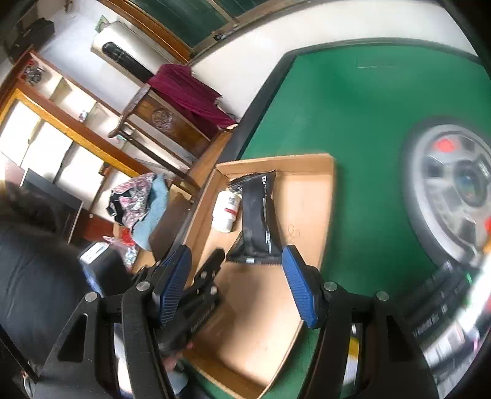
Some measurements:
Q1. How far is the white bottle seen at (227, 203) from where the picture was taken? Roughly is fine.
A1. 28 centimeters

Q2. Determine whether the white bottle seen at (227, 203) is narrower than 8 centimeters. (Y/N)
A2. Y

